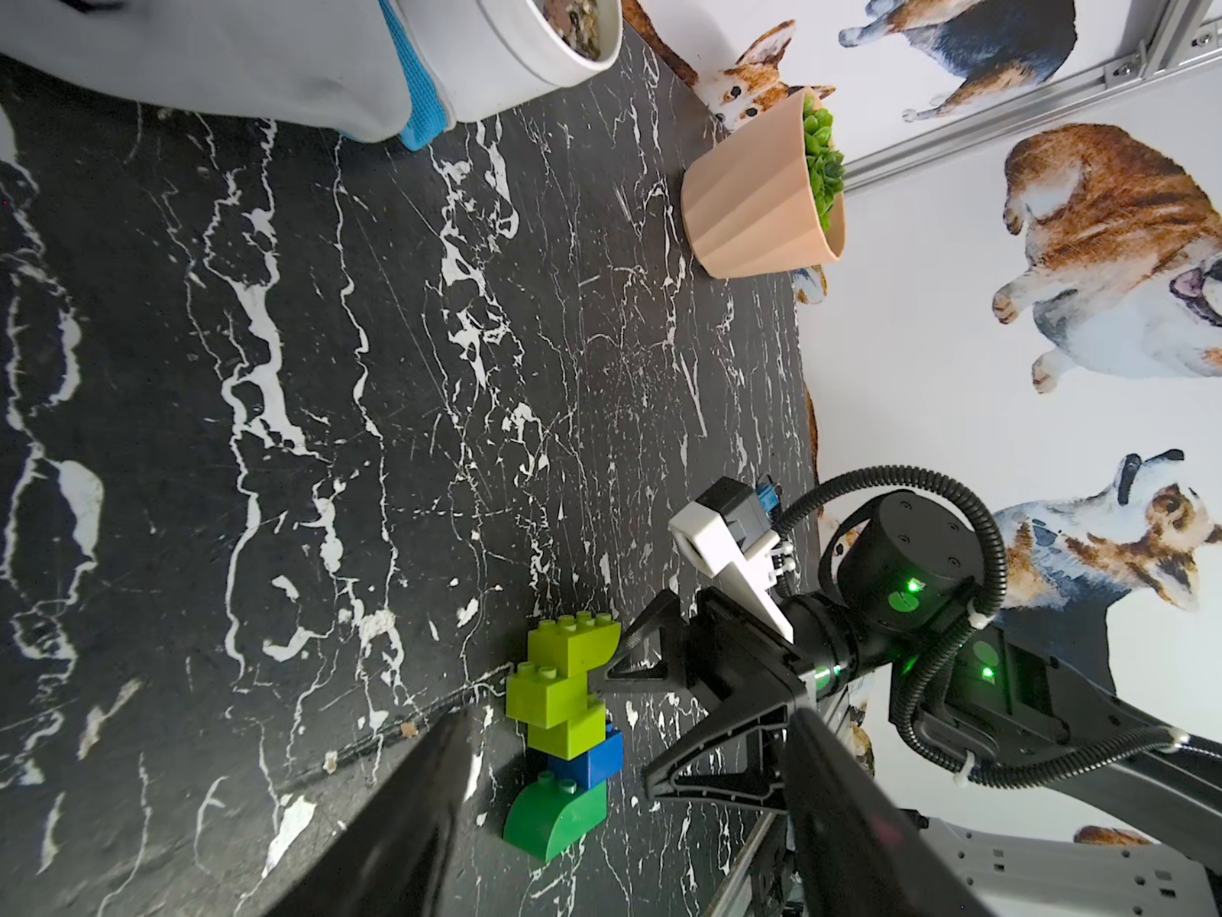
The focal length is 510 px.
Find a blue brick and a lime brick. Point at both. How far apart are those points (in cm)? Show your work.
Blue brick: pixel (595, 766), depth ≈ 27.9 cm
Lime brick: pixel (544, 698), depth ≈ 25.8 cm
Difference in the image plane ≈ 5.0 cm
Depth difference = 27.9 - 25.8 = 2.1 cm
Total distance = √(difference in the image plane² + depth difference²) = √(5.0² + 2.1²) = 5.4 cm
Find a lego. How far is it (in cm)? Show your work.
Location: (559, 810)
Edges: (512, 807), (594, 827)
Apparent size = √((594 - 512)² + (827 - 807)²) = 84 px
Real size ≈ 4.7 cm
Depth = focal length × real size / apparent size = 510 × 4.7 / 84 = 28.5 cm
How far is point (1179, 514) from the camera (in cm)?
61.5
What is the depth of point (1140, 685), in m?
0.635
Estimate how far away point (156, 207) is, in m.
0.174
